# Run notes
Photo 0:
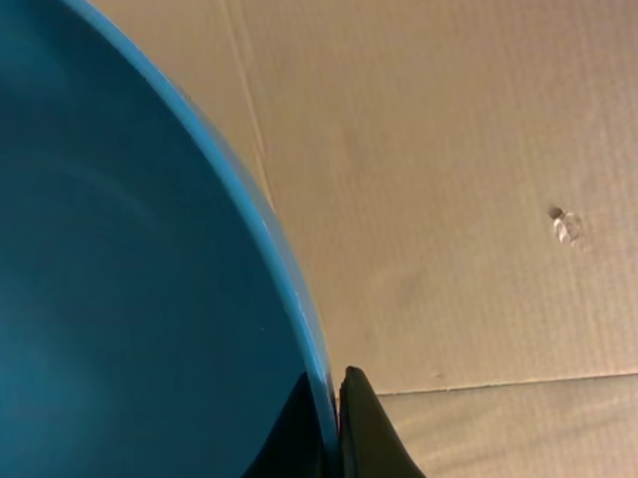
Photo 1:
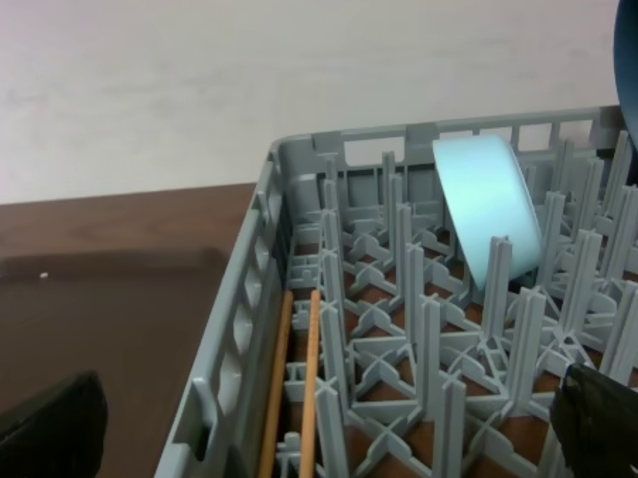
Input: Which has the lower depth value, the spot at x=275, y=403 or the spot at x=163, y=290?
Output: The spot at x=275, y=403.
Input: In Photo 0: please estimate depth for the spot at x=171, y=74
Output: 0.365 meters.
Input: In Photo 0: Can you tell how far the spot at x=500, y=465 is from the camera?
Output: 0.346 meters.
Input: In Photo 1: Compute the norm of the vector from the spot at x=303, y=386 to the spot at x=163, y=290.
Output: 0.192 meters.
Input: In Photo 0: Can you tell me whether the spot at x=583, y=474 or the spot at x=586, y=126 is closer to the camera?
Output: The spot at x=586, y=126.
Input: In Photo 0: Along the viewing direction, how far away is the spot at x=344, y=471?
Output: 0.062 meters.
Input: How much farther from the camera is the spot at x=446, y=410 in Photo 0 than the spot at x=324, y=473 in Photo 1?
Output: 0.108 meters.
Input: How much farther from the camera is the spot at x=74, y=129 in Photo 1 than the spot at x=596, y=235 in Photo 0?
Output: 0.303 meters.
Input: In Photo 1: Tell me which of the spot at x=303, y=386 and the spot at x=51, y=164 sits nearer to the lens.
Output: The spot at x=303, y=386.
